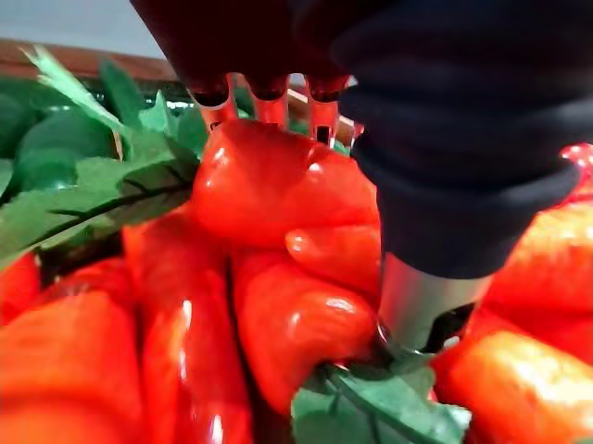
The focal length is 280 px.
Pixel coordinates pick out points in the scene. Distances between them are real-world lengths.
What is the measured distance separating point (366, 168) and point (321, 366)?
0.186 feet

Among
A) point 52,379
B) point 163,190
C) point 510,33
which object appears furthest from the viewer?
point 163,190

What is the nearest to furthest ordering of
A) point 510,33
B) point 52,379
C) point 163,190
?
point 510,33 < point 52,379 < point 163,190

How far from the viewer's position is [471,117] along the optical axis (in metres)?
0.04

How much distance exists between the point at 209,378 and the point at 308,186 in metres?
0.06

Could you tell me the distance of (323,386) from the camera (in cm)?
7.9

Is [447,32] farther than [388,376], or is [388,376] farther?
[388,376]

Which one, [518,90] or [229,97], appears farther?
[229,97]

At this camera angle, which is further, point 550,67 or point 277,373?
point 277,373

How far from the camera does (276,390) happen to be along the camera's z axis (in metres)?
0.08

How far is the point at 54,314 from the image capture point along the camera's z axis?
0.08 meters

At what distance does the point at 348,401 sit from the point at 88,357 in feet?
0.23

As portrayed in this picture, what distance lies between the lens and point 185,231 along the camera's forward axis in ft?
0.33

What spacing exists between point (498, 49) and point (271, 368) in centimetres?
8.8

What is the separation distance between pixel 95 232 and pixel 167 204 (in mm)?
30

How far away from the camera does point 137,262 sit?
97 millimetres

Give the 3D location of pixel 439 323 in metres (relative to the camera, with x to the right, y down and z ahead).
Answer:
(0.034, 0.023, 0.071)

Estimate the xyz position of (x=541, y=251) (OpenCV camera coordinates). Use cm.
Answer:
(7.6, 0.6, 8.9)

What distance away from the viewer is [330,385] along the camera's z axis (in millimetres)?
78

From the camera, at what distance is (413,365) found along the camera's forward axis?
8.0cm

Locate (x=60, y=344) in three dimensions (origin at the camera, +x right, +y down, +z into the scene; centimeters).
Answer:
(-6.5, 3.0, 7.5)

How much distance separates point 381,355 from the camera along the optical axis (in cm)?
8.1
